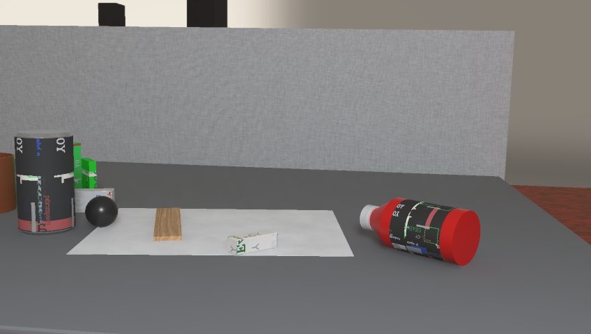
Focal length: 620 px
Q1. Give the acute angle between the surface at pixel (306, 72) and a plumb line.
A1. 0 degrees.

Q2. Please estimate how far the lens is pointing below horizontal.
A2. 8 degrees.

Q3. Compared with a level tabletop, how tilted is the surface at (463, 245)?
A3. 90 degrees.

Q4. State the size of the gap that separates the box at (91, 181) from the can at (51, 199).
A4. 6 in.

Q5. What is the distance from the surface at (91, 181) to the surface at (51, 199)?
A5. 8 in.

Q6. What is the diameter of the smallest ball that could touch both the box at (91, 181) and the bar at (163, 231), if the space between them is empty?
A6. 5 in.

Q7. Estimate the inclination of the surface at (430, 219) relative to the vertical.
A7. 39 degrees.

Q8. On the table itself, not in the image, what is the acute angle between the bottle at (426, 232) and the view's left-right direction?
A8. 44 degrees.

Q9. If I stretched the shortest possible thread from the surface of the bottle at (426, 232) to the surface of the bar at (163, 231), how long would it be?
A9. 8 in.

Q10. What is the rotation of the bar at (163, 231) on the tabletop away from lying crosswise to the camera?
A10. 79 degrees.

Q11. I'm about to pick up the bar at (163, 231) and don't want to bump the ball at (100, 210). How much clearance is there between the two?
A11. 2 in.

